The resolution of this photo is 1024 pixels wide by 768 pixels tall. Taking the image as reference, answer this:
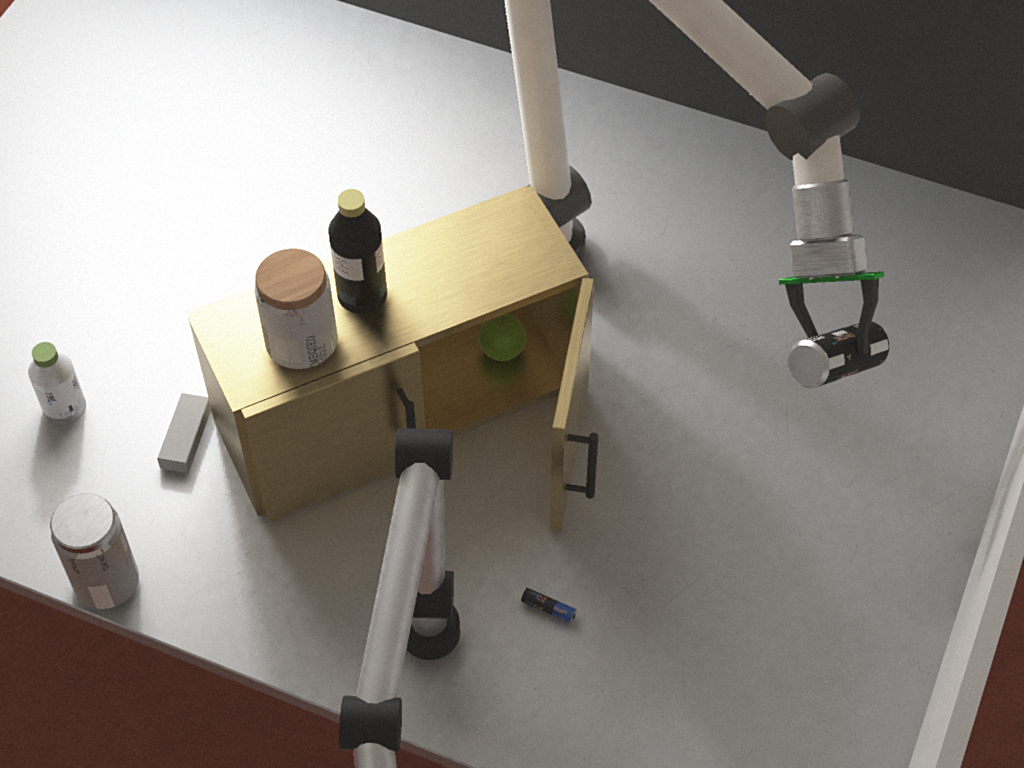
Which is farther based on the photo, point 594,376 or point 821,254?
point 594,376

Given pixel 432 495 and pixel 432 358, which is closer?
pixel 432 495

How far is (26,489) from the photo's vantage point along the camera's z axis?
87.63 inches

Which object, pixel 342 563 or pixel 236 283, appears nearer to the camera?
pixel 342 563

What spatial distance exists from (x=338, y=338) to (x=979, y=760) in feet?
4.28

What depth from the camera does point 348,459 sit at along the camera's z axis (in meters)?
2.17

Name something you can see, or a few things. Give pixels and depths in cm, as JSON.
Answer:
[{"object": "jar", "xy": [295, 308], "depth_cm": 194.8}, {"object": "bottle", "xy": [357, 255], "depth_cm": 199.8}]

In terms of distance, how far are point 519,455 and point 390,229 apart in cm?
40.5

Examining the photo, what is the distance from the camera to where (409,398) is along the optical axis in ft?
6.97

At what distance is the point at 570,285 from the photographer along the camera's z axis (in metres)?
2.12

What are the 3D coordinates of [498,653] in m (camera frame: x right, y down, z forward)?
(-0.016, 0.315, 2.098)

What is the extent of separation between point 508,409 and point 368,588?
29.9cm

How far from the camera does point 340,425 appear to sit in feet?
6.90

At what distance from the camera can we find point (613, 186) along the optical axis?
2.50 metres

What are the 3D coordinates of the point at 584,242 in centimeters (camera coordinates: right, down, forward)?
(9.7, -18.9, 240.4)

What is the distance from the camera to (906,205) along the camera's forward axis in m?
2.48

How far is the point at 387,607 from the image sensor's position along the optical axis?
1.84 meters

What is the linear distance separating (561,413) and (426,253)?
0.28m
